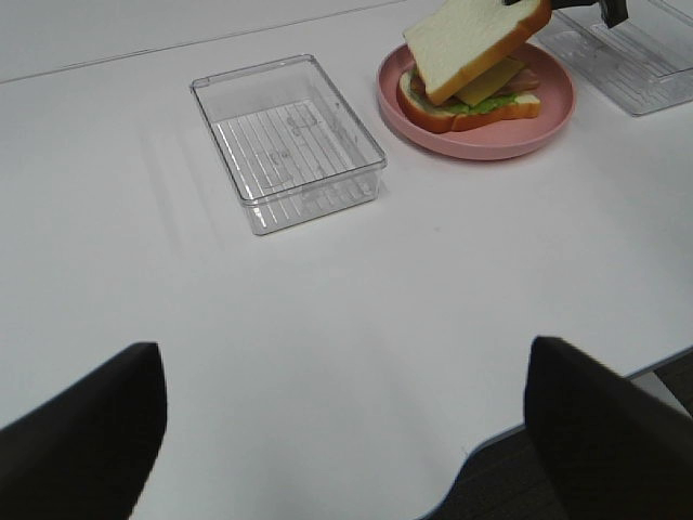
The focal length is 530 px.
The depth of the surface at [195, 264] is 44.9 centimeters.
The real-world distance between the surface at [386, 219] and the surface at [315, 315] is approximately 11.9 centimeters.
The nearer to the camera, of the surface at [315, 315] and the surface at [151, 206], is the surface at [315, 315].
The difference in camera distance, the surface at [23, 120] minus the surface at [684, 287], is 13.8 centimeters.
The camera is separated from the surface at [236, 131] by 56.5 centimeters.
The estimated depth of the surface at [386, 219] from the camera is 48.5 centimeters.
